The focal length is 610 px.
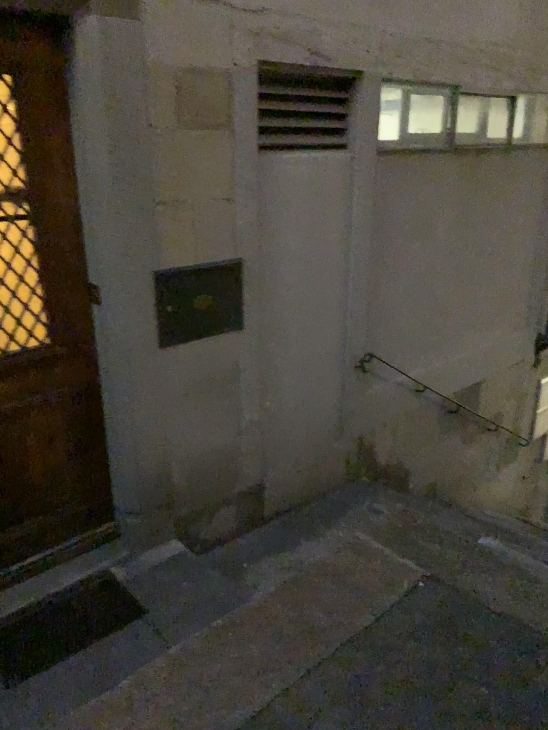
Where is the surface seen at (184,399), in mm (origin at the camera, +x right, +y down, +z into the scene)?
(-425, 163, 2924)

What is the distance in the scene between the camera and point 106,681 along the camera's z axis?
2242mm

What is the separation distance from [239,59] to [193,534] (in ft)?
7.44

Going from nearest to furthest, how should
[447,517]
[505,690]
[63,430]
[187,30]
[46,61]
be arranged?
1. [505,690]
2. [46,61]
3. [187,30]
4. [63,430]
5. [447,517]

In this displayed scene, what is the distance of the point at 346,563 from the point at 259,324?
138 cm

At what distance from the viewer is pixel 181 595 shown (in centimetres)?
270

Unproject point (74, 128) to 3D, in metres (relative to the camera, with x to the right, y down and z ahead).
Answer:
(-0.76, -0.91, 2.33)

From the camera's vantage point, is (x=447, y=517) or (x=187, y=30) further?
(x=447, y=517)

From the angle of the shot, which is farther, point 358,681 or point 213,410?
point 213,410

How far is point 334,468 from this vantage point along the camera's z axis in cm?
387

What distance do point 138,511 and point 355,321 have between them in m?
1.61

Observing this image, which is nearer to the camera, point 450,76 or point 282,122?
point 282,122

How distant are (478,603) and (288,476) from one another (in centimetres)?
173

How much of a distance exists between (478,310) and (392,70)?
200 cm

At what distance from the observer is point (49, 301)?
250cm

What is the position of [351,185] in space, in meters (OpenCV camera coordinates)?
(0.42, -0.96, 3.29)

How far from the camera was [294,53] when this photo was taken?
280cm

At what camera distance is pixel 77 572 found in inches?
110

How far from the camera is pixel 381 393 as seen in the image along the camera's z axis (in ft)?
13.1

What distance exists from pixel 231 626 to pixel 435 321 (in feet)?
9.57

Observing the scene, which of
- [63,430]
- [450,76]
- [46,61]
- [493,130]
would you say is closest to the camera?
[46,61]

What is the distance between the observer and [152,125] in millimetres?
2424

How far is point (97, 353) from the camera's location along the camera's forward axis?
2.72m
